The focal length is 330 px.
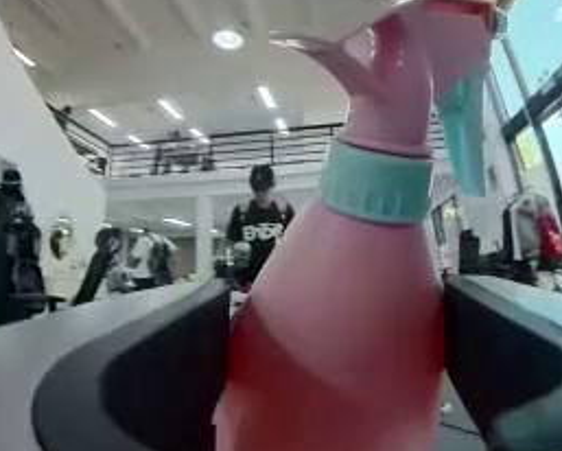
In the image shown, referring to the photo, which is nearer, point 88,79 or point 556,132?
point 556,132

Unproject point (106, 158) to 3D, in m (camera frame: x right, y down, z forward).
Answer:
(-4.037, -1.330, 7.214)

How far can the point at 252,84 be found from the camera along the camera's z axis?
652.9cm

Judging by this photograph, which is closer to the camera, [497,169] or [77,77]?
[497,169]

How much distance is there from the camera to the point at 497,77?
4576 millimetres

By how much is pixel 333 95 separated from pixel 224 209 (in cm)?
334.3

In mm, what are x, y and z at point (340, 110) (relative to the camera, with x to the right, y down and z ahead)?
(1181, -2311, 6327)

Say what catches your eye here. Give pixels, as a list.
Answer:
- bottle [335,333]

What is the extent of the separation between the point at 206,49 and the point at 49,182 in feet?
14.82

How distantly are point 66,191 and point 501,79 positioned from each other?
7.12m

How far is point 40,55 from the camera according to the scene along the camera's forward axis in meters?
6.87

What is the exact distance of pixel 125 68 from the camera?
6850 millimetres

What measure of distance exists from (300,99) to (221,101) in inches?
70.51

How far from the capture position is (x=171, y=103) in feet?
23.38

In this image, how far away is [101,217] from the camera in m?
5.37

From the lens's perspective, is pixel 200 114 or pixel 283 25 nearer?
pixel 283 25

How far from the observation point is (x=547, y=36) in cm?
292.3

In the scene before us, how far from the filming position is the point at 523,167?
14.353 ft
